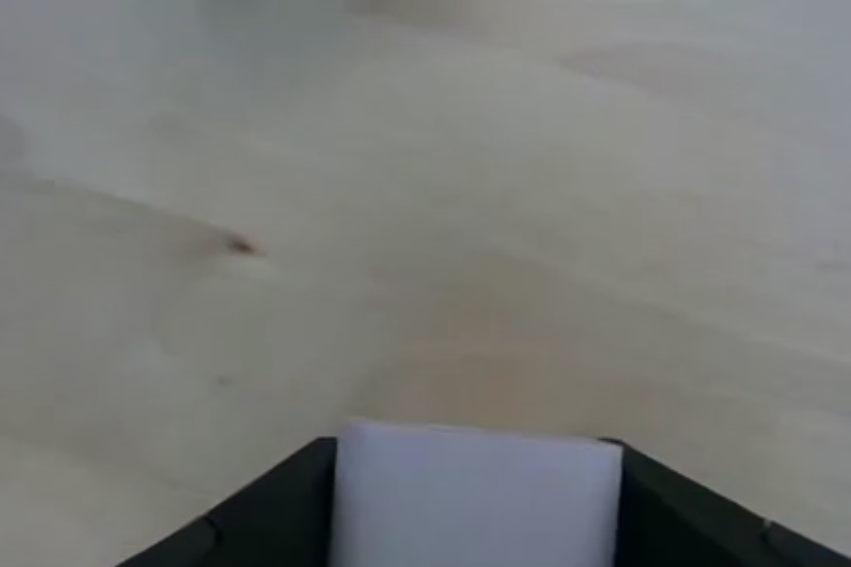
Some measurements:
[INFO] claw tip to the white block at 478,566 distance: 3 centimeters
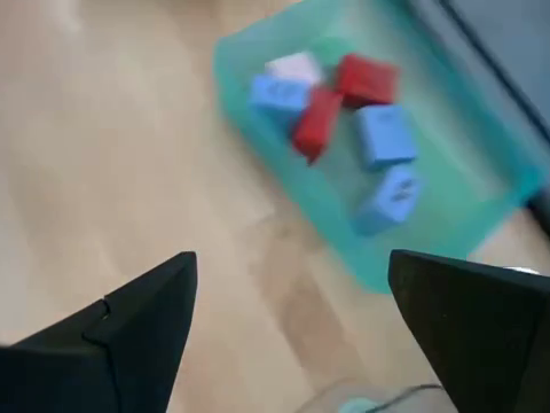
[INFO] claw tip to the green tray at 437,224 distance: 30 centimeters
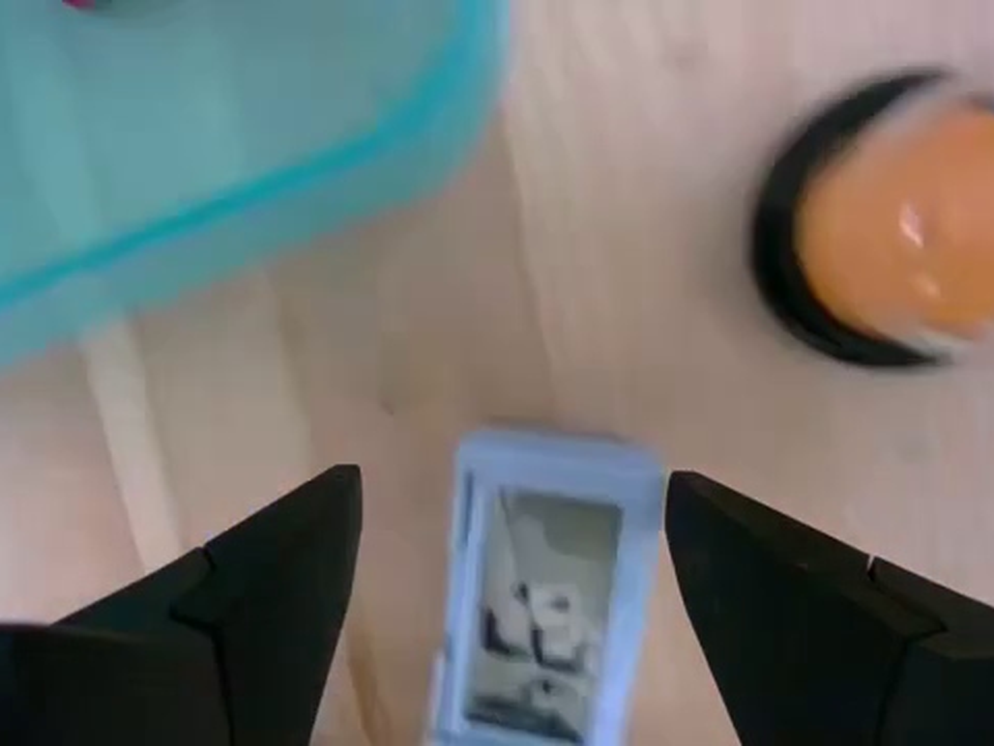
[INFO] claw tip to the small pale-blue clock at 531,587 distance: 2 centimeters
